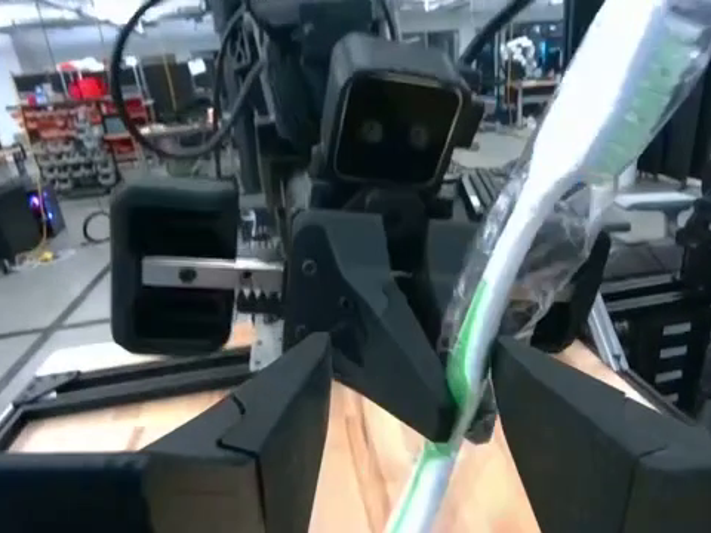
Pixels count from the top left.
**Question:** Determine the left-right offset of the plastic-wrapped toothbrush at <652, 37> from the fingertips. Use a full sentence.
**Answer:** The lateral move that lines the hand up with the plastic-wrapped toothbrush at <652, 37> is 1.7in right.

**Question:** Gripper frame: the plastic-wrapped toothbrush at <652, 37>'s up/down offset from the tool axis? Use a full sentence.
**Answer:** The TCP, moving up or down in the tool frame to center on the plastic-wrapped toothbrush at <652, 37>, needs to go 2.6in up.

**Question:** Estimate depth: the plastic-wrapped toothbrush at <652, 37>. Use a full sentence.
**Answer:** From where the picture was taken, the plastic-wrapped toothbrush at <652, 37> is about 3.5in away.

